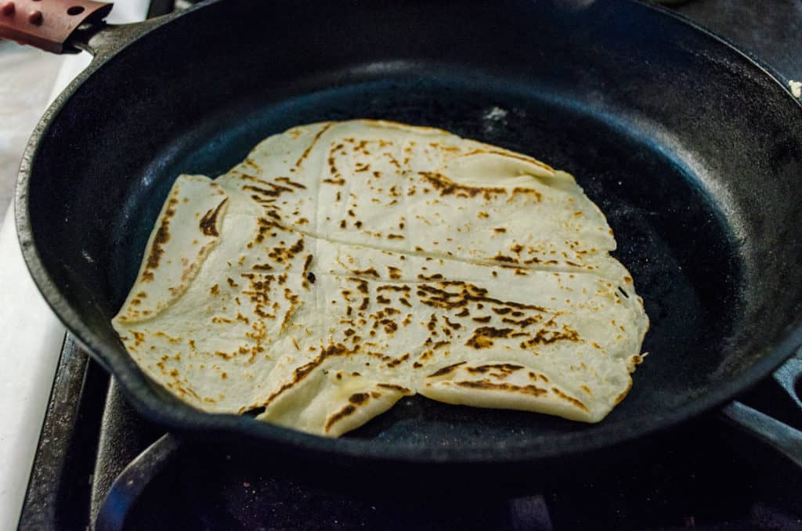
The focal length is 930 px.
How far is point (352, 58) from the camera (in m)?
0.483
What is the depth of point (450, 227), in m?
0.387
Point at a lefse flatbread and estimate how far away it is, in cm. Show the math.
Location: (381, 285)
Edge pixels: (137, 280), (638, 297)
Size in the image = √((638 − 137)² + (297 − 280)²) = 501 px
True size ≈ 19.5 cm
Distance = focal length × true size ÷ size in the image = 930 × 19.5 ÷ 501 = 36.2 cm
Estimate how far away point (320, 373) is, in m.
0.336
